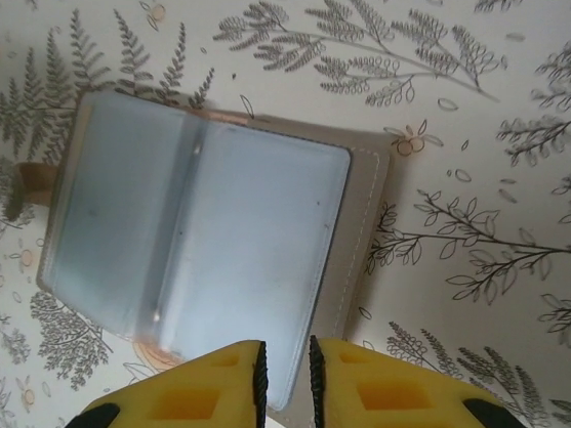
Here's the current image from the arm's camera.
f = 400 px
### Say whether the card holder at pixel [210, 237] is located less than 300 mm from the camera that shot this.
Yep.

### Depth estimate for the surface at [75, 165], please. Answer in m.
0.182

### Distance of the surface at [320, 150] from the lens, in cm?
13.6

